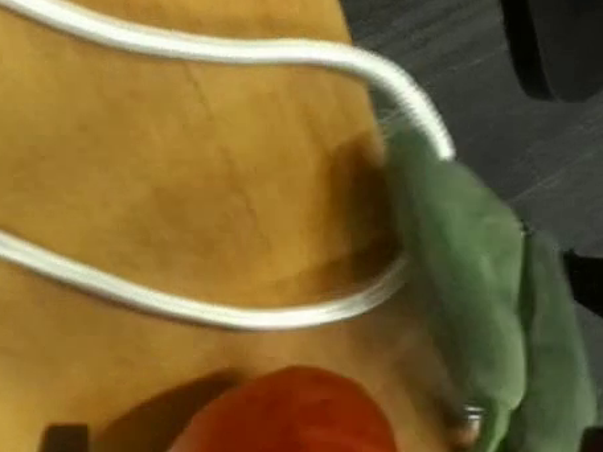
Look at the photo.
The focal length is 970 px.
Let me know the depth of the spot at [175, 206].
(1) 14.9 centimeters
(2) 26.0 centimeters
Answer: 2
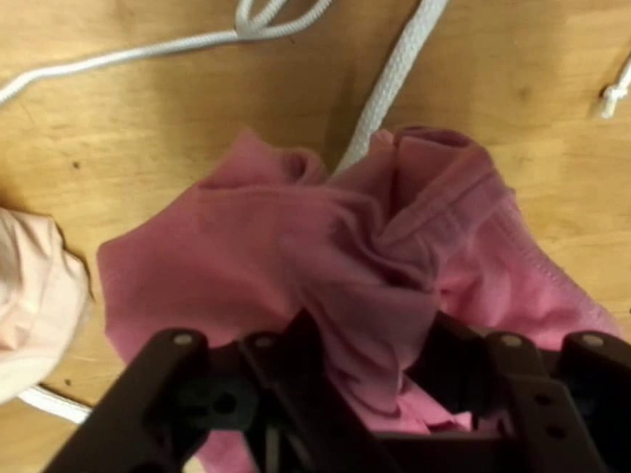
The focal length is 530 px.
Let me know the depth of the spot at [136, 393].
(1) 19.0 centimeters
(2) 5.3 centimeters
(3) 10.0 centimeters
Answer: 3
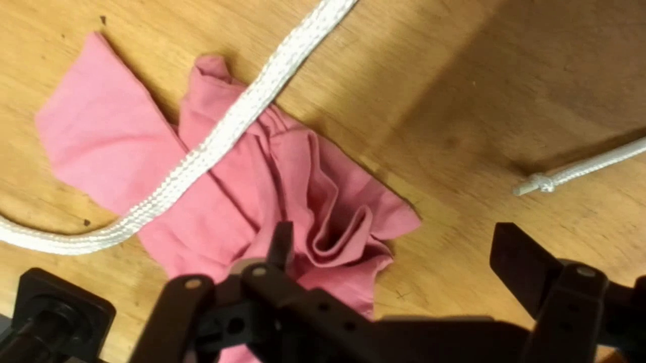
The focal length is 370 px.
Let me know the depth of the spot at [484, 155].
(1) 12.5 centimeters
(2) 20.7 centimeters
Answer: 2
